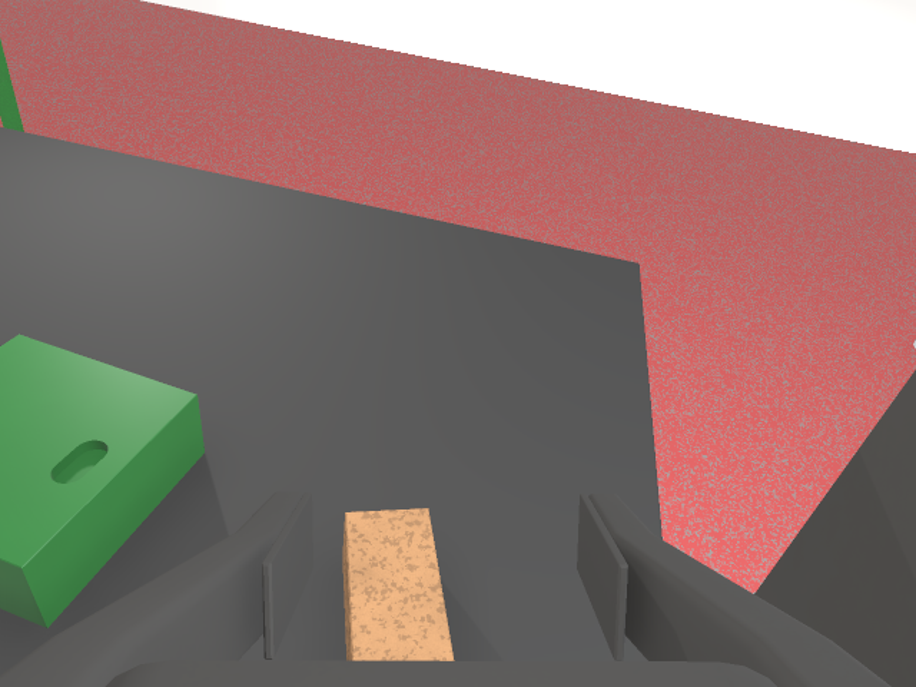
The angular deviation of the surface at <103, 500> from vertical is 1°.
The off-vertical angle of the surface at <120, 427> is 90°.
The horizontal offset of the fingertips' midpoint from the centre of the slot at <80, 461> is 0.241 metres.
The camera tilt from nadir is 53°.
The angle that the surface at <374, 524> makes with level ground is 0°.
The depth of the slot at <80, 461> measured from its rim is 0.007 metres.
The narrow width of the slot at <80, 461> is 0.018 metres.
